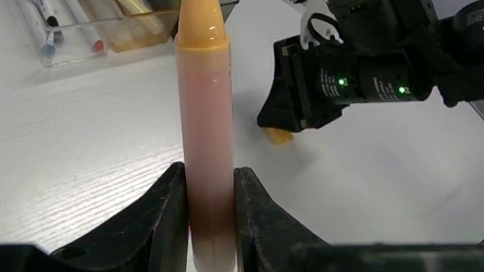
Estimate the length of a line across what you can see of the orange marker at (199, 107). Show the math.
Real size ≈ 1.3 cm
Endpoints: (181, 109), (231, 106)
Apparent size = √((231 − 181)² + (109 − 106)²) = 50 px
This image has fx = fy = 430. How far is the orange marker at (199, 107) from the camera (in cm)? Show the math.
Distance = focal length × real size ÷ apparent size = 430 × 1.3 ÷ 50 = 11.2 cm
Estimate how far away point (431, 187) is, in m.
0.59
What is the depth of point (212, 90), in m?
0.11
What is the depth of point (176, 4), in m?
0.50
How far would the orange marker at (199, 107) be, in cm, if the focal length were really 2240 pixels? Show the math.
Distance = focal length × real size ÷ apparent size = 2240 × 1.3 ÷ 50 = 58.2 cm
